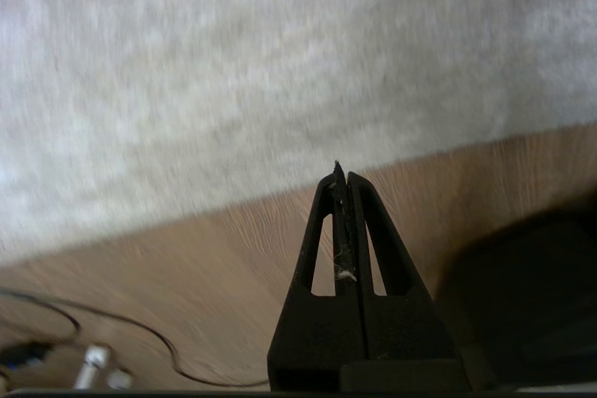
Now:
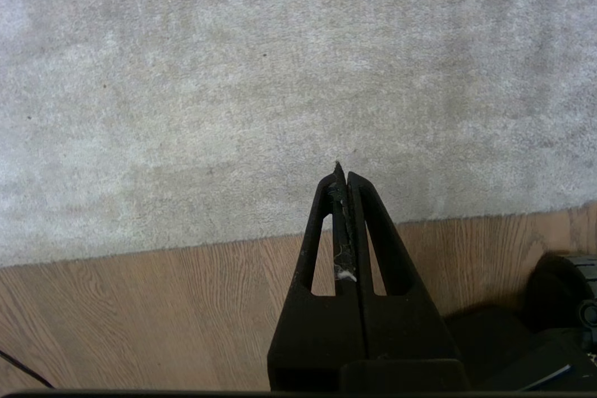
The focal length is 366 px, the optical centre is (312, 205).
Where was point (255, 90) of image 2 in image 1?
[239, 28]
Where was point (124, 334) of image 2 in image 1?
[182, 283]
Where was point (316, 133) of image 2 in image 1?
[331, 66]
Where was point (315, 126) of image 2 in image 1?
[327, 57]
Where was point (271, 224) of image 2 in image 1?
[298, 174]
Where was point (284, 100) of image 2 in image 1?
[281, 33]
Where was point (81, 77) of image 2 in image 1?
[23, 57]
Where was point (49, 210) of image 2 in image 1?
[65, 198]
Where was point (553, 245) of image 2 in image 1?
out of view
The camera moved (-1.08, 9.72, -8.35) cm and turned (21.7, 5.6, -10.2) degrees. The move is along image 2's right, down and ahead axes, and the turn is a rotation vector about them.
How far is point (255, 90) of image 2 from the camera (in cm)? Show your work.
In image 1: (239, 28)
Lens distortion: small
With the camera's turn undone = (239, 28) rotated by (-21.7, -5.6, 10.2) degrees = (229, 164)
Disparity in y = 164 - 90 = 74 px
Pixels from centre = 164 - 205 = -41 px
Depth = (focal length × move down - pixels from centre × move ahead) / disparity = (366 × 9.72 - (-41) × (-8.35)) / 74 = (3557.52 - 342.35) / 74 = 3215.17 / 74 = 43.4 cm
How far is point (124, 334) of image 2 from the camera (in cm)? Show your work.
In image 1: (182, 283)
Lens distortion: small
With the camera's turn undone = (182, 283) rotated by (-21.7, -5.6, 10.2) degrees = (86, 421)
Disparity in y = 421 - 334 = 87 px
Pixels from centre = 421 - 205 = 216 px
Depth = (focal length × move down - pixels from centre × move ahead) / disparity = (366 × 9.72 - 216 × (-8.35)) / 87 = (3557.52 - (-1803.6)) / 87 = 5361.12 / 87 = 61.6 cm
